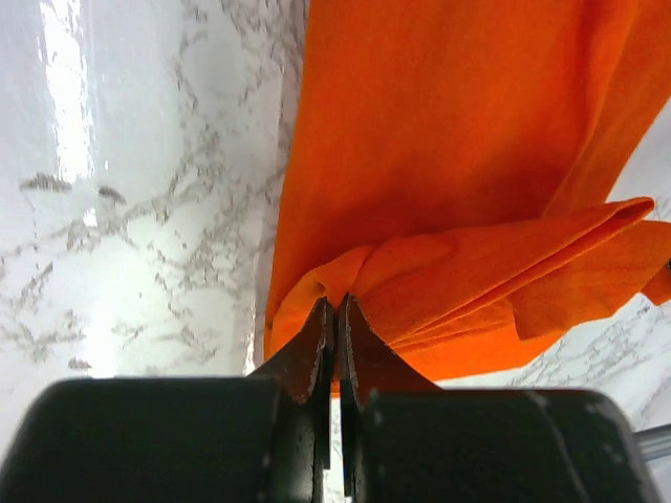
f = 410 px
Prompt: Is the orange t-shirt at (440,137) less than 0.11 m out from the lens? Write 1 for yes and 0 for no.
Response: 0

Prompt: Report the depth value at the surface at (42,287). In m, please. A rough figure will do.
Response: approximately 0.16 m

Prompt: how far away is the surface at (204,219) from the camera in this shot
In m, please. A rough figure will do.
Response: approximately 0.16 m

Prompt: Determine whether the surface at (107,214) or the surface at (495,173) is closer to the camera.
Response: the surface at (107,214)

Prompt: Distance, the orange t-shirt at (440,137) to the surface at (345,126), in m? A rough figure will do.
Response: approximately 0.04 m

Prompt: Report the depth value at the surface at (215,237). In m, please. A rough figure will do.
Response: approximately 0.17 m

